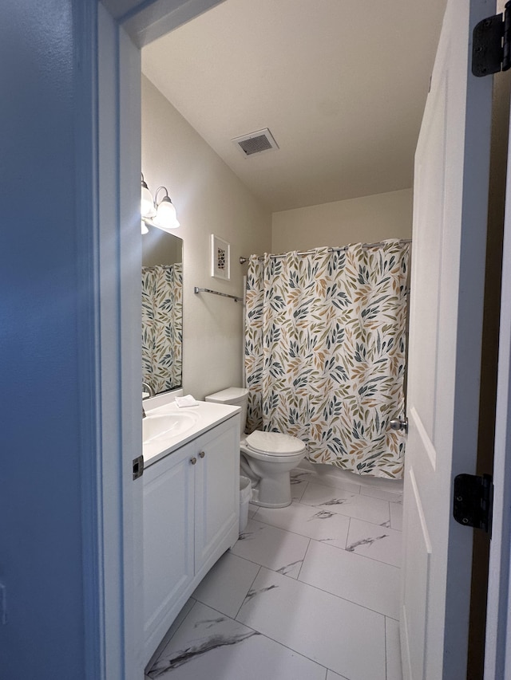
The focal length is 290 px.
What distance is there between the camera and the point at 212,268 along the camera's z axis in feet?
6.95

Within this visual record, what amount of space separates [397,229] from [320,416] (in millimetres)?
1813

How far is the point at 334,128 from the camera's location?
6.14 feet

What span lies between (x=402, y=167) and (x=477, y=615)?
2649mm

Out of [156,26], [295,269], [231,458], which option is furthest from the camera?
[295,269]

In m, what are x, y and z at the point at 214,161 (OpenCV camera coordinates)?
(-0.30, -1.30, 2.12)

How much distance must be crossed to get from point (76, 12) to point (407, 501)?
1.61 m

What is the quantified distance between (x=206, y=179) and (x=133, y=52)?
146 centimetres

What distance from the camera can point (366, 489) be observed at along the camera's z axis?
2307mm

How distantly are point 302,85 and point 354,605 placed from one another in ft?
8.42

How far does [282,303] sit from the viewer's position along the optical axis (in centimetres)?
251

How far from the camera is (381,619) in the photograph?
1245mm

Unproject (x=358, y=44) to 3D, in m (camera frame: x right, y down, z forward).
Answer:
(0.48, -1.36, 1.34)

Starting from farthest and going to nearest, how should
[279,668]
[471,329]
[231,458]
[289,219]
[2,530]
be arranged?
[289,219] → [231,458] → [279,668] → [2,530] → [471,329]

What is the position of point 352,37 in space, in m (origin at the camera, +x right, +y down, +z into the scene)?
(0.44, -1.36, 1.31)

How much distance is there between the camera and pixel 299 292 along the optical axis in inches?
96.9

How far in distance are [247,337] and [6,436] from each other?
6.26 feet

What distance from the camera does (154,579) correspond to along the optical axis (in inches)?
40.9

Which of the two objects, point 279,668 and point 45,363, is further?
point 279,668

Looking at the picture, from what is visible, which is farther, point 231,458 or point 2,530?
point 231,458

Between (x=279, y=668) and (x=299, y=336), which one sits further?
(x=299, y=336)

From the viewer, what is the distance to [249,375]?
103 inches

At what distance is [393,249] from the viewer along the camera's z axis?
214cm
